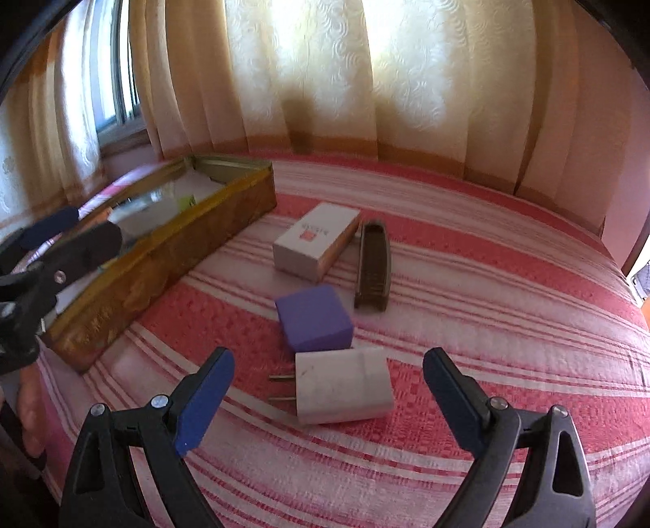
On screen, must the white carton at column 315, row 242 move down or up to reach the white plug adapter?
down
Is the white plug adapter supposed to come closer to the camera or go farther from the camera to get to the white carton at column 315, row 242?
farther
Which vertical direction in the frame gets the white plug adapter over to the brown comb?
up
Is the brown comb less than 0.4 inches wide? Return a boolean.
false
camera-relative depth of the brown comb versus the white plug adapter: closer or farther?
farther
Express, in the camera's frame, the shift needed to bring the purple cube at column 313, row 319 to the location of the white plug adapter at column 343, row 386: left/right, up/down, forward/back. [inches] A rough figure will do. Use signs: + is right and down and forward.
(+1, +1, -1)
